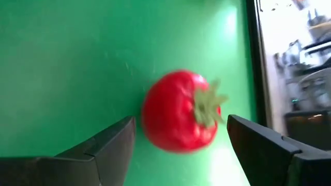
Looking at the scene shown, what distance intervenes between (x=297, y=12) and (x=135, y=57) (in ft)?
15.328

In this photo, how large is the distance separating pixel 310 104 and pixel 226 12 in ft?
10.633

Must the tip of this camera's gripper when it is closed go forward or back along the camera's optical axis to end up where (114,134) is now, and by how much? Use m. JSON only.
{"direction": "back", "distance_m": 0.035}

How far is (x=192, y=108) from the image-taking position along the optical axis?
0.121 metres

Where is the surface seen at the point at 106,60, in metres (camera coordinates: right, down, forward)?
(-0.058, -0.030, 0.152)

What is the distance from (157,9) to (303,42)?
434.6 cm

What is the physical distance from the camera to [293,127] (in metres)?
2.322

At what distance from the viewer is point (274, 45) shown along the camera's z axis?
269.4 centimetres

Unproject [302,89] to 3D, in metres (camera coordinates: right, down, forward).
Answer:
(2.349, -0.062, 2.904)

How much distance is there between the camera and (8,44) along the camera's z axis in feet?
0.373

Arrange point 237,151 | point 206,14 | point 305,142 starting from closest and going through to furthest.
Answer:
point 237,151
point 206,14
point 305,142

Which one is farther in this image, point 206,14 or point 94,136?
point 206,14

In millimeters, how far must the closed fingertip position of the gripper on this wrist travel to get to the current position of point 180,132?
14

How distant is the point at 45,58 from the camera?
4.91 inches

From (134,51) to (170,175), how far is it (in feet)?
0.433

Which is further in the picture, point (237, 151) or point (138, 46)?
point (138, 46)

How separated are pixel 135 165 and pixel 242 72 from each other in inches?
9.16

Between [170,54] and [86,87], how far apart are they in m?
0.103

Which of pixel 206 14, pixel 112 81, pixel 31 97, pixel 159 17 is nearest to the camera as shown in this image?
pixel 31 97

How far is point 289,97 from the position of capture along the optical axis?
263.7cm

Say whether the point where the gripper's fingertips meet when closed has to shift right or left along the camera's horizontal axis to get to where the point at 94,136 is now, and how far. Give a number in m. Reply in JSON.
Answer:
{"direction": "left", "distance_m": 0.043}

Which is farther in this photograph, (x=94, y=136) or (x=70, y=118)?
(x=70, y=118)

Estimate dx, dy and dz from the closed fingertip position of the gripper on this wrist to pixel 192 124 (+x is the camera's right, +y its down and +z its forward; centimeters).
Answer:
(0.6, 0.4, 1.1)

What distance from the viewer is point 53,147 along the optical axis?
0.385ft

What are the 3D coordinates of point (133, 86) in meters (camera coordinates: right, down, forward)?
(-0.035, -0.005, 0.163)

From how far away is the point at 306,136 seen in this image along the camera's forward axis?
7.201ft

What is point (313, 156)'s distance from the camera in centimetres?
5.6
